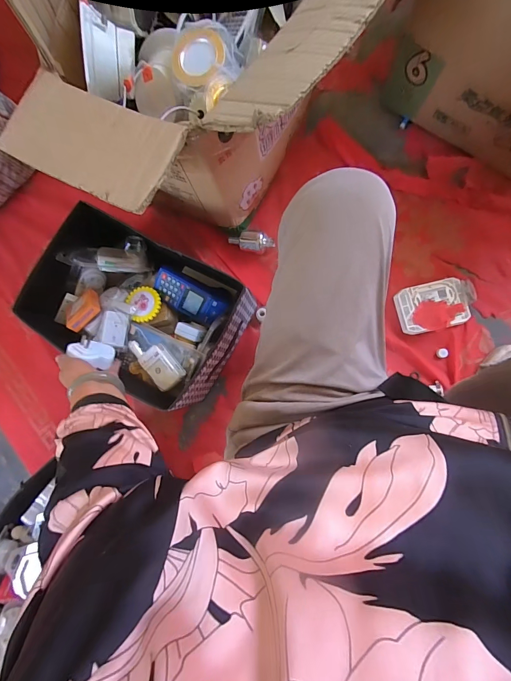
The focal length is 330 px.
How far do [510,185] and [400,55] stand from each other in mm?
389

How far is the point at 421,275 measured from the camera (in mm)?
787

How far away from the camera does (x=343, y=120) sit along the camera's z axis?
923mm

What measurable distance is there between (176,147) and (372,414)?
45.7cm

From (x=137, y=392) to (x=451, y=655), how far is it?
682 millimetres

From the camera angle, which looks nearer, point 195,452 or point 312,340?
point 312,340

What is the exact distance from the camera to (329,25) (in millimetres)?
453

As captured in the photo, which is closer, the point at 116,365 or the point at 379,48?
the point at 116,365

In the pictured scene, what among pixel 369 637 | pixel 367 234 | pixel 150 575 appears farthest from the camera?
pixel 367 234

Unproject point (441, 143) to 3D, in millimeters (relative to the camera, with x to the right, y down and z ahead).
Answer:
(454, -479, 810)

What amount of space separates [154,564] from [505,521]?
18.9 cm

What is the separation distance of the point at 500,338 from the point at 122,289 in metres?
0.867

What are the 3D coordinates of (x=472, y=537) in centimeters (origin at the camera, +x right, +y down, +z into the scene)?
(11.5, 10.5, 17.5)

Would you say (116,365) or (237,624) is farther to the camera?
(116,365)

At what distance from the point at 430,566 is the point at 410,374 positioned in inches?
25.72

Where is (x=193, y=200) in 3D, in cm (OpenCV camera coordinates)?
(-13.3, -30.1, 71.3)

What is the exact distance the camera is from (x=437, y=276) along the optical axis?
78.2 centimetres

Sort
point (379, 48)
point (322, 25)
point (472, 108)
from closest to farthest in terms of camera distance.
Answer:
point (322, 25) → point (472, 108) → point (379, 48)

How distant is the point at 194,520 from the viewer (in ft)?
0.606

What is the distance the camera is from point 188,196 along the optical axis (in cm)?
70.5

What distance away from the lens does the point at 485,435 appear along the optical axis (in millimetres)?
263

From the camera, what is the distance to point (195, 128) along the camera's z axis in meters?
0.504

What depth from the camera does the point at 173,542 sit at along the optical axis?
179 mm
